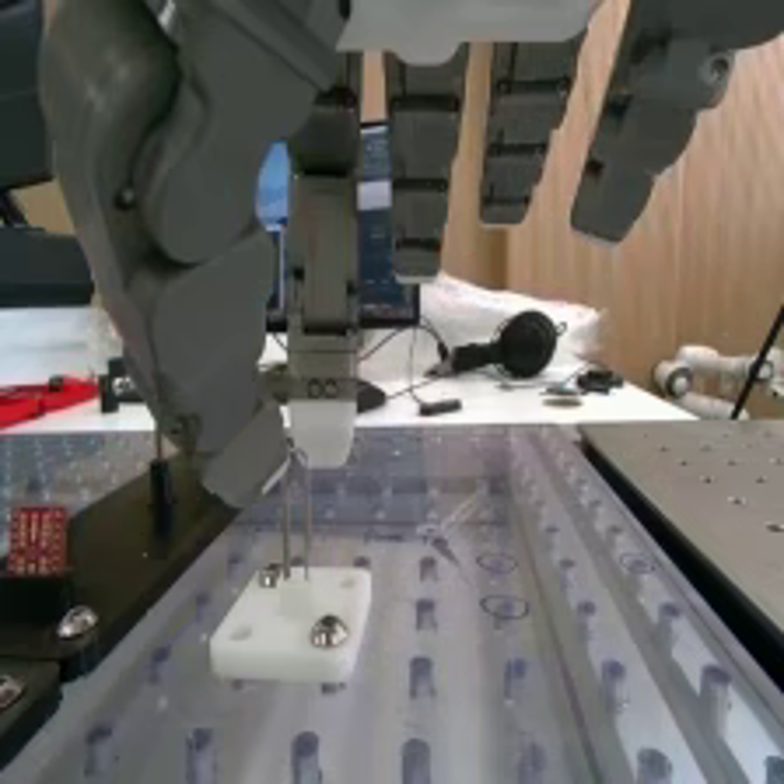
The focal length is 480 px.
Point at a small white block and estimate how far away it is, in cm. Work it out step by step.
Position in the image: (267, 631)
Opposite edges: (222, 624), (365, 624)
Span in the image = 365 - 222 = 143 px
Physical span ≈ 4.1 cm
Distance = focal length * physical span / span in the image = 480 * 4.1 / 143 = 13.8 cm
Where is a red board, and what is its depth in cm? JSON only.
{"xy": [40, 533], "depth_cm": 15.3}
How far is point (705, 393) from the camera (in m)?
2.362
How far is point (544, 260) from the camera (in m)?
2.392
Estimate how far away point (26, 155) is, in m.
1.113
